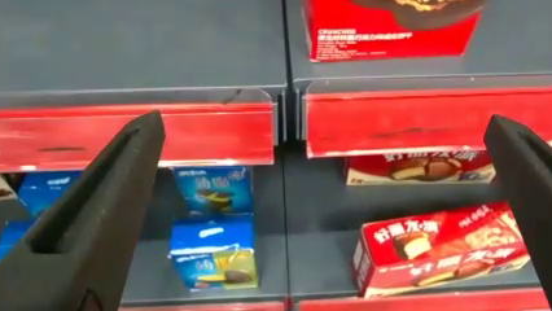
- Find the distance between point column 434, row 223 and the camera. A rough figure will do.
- 50 centimeters
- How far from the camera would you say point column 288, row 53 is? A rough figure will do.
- 26 centimeters
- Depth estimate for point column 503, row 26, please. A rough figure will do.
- 26 centimeters
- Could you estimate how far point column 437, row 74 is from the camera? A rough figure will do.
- 24 centimeters
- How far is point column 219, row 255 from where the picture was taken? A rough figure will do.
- 49 centimeters
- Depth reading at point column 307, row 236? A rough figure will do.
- 61 centimeters
